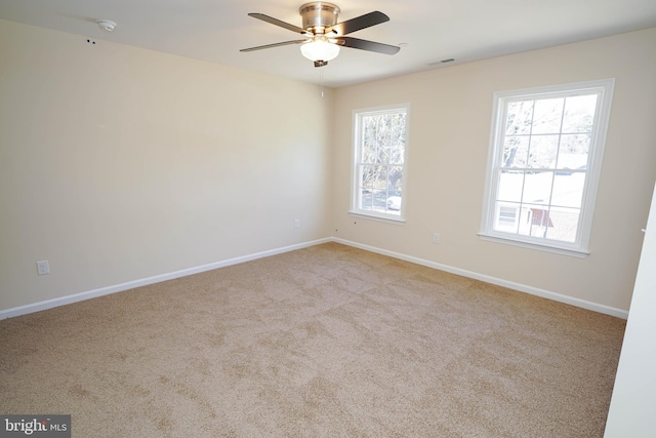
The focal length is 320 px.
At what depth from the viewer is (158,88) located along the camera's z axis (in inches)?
134

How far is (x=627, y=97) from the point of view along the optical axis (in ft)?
8.98

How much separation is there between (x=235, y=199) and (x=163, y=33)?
78.2 inches

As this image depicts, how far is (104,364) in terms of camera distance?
2.20 metres

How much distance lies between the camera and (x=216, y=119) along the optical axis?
153 inches

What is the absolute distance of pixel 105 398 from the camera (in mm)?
1893

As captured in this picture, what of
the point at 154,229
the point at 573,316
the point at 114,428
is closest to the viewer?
the point at 114,428

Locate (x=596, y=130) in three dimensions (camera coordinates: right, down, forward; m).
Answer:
(2.45, -0.81, 2.92)

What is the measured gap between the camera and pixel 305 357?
7.62 feet

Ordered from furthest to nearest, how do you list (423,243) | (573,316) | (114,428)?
(423,243), (573,316), (114,428)

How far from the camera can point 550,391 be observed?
2008mm

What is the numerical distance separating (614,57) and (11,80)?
5.10m

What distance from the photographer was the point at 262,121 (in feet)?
14.2

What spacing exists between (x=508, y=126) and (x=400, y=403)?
3.04m

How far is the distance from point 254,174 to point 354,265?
6.01 feet

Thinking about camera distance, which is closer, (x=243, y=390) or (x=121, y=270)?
(x=243, y=390)

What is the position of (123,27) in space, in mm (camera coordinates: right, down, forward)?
(-1717, -1610, 2680)

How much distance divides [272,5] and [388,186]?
296 cm

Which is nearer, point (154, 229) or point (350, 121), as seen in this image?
point (154, 229)

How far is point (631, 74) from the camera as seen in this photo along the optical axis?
2699mm

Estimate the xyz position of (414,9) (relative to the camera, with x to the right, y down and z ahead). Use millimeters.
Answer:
(620, -1496, 2283)

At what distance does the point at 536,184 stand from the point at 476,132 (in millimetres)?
848
